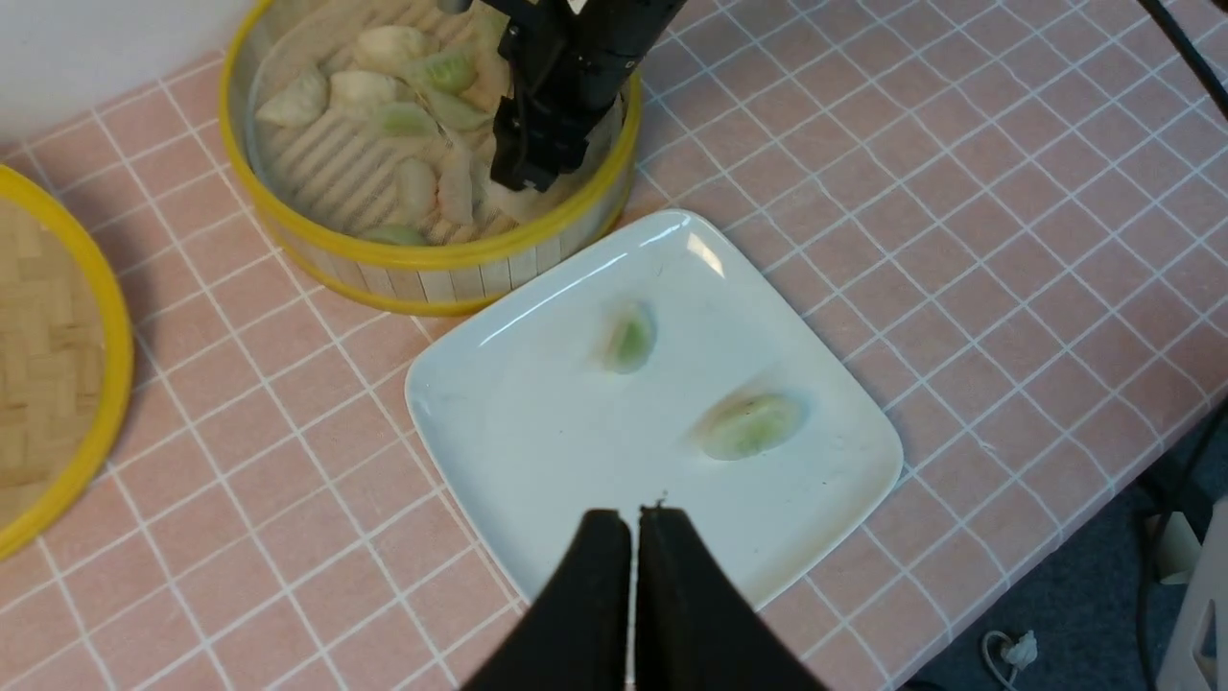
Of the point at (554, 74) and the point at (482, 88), the point at (554, 74) is higher.
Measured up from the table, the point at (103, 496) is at 0.000 m.
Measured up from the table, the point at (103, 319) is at 0.028 m.
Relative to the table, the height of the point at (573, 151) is 0.107 m.
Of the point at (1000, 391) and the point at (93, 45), the point at (1000, 391) is lower.
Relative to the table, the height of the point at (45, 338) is 0.021 m.
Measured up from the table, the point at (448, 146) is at 0.032 m.
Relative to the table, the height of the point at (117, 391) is 0.018 m.
